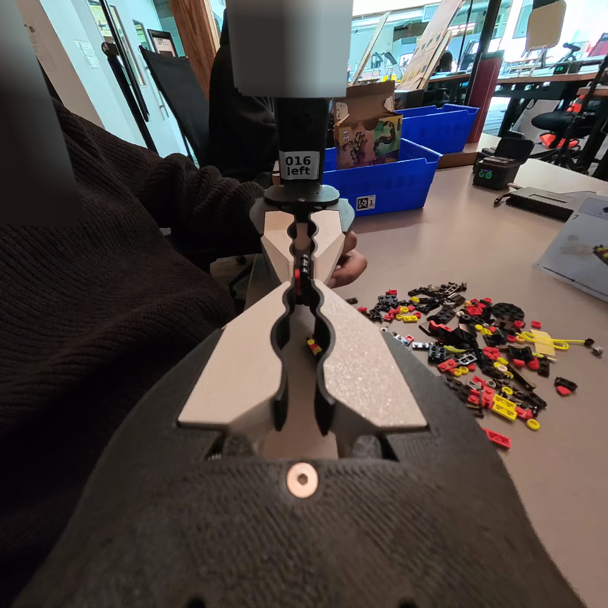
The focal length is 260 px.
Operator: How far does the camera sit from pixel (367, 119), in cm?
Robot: 57.5 cm.
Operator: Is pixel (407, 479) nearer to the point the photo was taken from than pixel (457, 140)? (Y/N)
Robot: Y.
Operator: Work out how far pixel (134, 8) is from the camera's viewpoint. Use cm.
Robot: 367.2 cm.
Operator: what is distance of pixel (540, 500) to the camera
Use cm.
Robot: 17.8 cm.
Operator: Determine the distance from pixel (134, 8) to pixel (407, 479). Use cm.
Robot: 613.0 cm.
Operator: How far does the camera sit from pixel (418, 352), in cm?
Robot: 28.2 cm.
